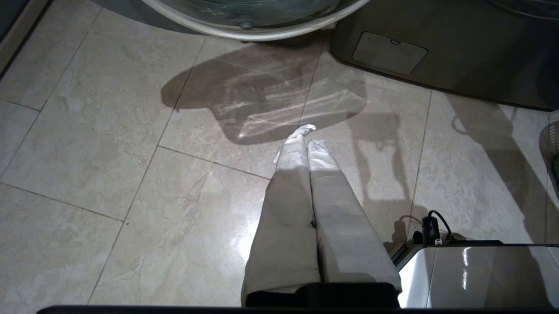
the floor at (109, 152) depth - 72.5 centimeters
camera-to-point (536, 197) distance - 72.8 centimeters
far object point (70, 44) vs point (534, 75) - point (70, 44)
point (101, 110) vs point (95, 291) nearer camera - point (95, 291)
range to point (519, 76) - 67.4 centimeters
